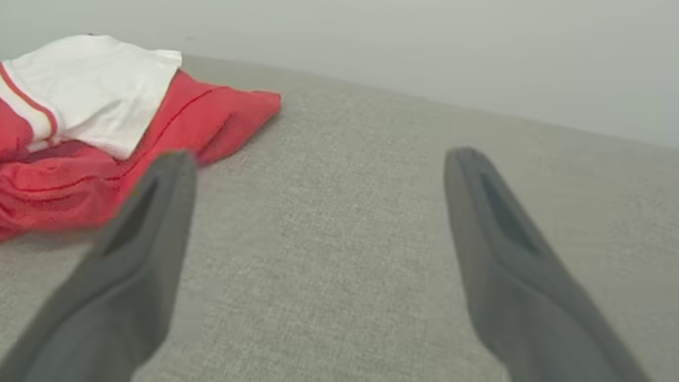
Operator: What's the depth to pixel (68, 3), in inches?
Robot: 31.0 inches
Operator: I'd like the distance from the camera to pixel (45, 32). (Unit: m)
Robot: 0.820 meters
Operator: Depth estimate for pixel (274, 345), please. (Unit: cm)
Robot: 27.2 centimeters
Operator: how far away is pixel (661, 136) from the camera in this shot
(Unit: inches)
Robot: 26.2 inches
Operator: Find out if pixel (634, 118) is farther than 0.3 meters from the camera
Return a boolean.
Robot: true
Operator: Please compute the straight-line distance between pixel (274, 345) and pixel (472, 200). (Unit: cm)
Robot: 19.8 centimeters
